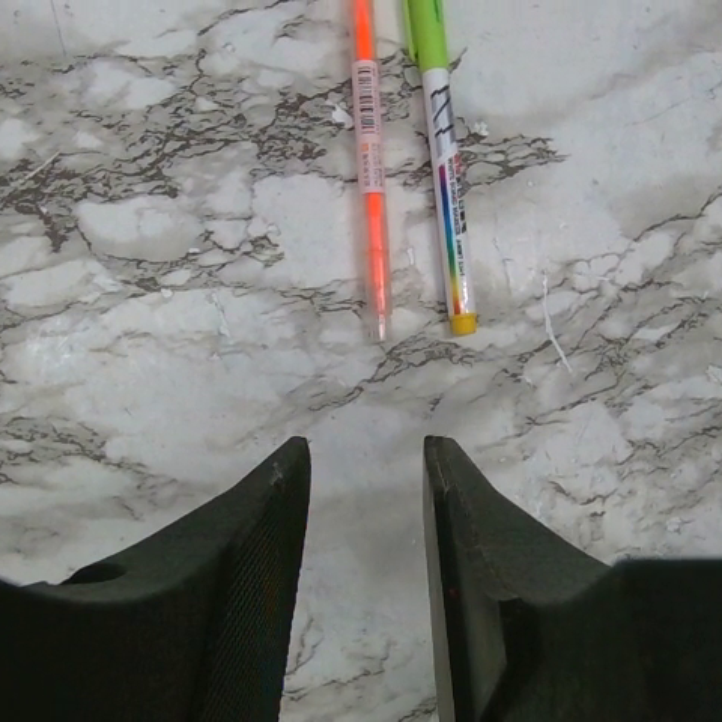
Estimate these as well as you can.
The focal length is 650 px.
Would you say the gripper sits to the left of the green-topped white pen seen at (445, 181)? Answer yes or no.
Yes
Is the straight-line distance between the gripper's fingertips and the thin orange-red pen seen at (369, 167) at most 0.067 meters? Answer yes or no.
No
